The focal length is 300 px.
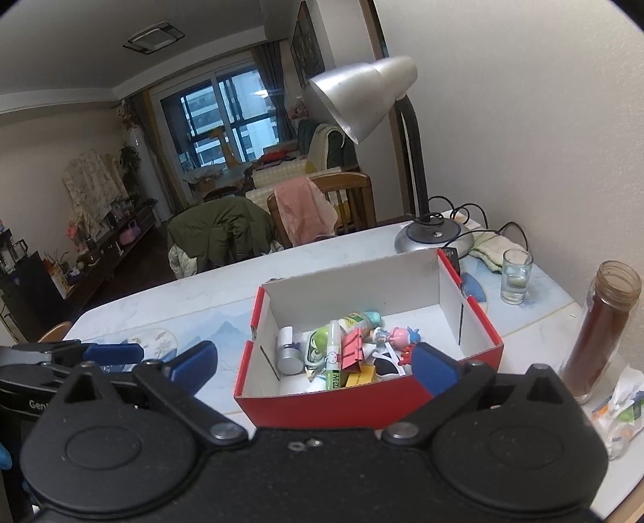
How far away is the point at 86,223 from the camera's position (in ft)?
9.355

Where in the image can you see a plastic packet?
[620,409]

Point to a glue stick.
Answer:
[334, 358]

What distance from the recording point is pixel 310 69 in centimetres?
269.4

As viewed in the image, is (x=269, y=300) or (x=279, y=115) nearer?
(x=269, y=300)

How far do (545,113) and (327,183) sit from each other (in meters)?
0.976

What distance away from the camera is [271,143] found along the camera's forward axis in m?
4.643

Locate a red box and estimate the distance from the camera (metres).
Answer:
(343,409), 0.290 metres

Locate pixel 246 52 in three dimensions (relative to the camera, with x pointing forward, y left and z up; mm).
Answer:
(3768, 1121, 3598)

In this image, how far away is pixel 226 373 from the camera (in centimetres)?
47.0

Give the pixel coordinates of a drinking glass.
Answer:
[514,281]

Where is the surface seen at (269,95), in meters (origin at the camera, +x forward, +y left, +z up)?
(4.191, 0.760, 2.926)

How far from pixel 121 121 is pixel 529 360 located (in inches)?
223.80

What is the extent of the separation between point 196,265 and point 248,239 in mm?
314

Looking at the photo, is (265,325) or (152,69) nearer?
(265,325)

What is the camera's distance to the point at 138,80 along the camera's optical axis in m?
3.346

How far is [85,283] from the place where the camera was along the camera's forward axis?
248.4cm

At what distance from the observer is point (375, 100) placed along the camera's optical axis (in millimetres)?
397

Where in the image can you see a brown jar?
(599,334)

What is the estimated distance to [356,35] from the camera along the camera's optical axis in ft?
5.264

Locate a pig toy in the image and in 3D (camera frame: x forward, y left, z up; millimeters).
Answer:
[397, 336], at (409, -114, -85)

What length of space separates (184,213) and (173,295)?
0.795m

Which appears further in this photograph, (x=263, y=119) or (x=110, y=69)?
(x=263, y=119)
